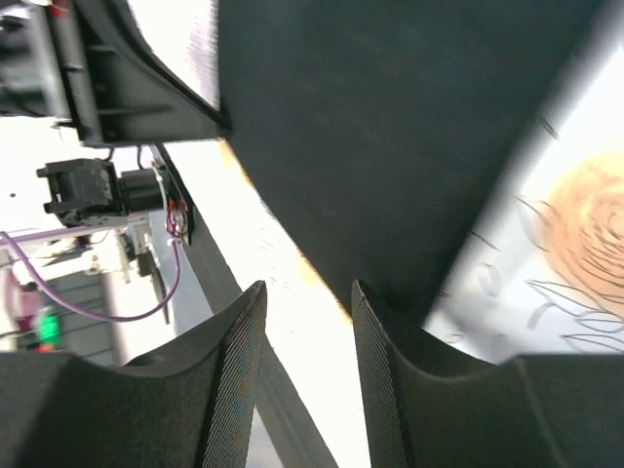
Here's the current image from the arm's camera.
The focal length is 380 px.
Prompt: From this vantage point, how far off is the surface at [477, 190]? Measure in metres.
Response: 0.122

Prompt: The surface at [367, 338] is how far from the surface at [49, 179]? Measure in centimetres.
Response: 49.3

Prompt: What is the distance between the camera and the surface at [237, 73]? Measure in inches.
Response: 10.2

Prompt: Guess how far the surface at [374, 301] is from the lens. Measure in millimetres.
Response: 117

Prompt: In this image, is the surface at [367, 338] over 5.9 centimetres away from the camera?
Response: yes

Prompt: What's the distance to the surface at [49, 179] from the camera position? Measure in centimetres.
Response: 45.7

